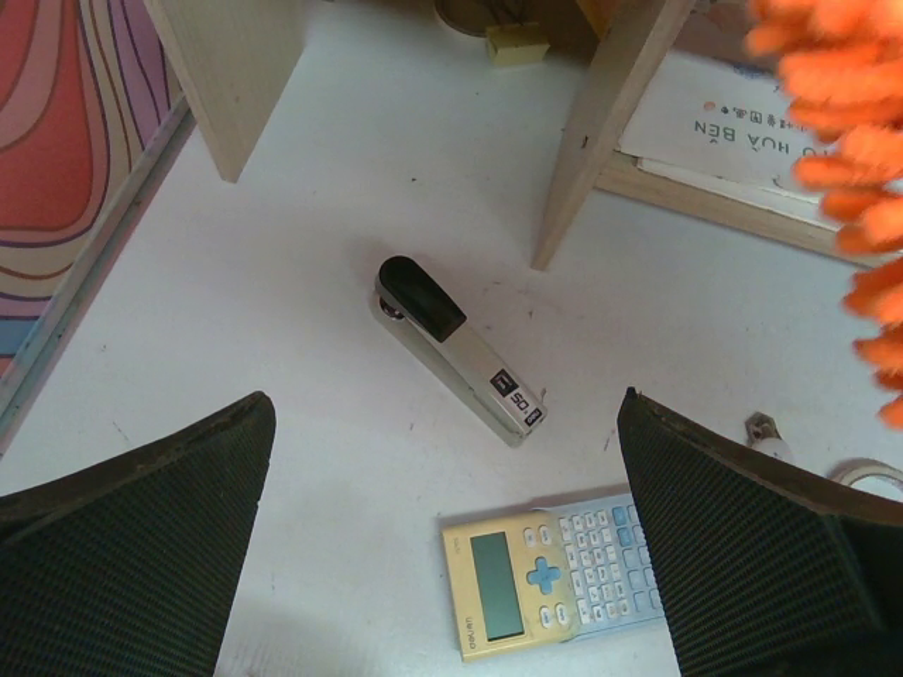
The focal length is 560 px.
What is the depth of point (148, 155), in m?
0.495
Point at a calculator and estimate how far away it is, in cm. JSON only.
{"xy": [562, 571], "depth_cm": 34.5}
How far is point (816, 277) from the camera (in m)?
0.464
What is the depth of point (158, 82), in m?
0.483
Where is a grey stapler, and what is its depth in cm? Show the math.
Pixel: (412, 306)
Edge pixels: (378, 273), (534, 428)
Size in pixels = √((534 − 378)² + (428 − 273)²) = 220 px
True size ≈ 14.2 cm
Depth = focal length × true size ÷ size in pixels = 560 × 14.2 ÷ 220 = 36.1 cm
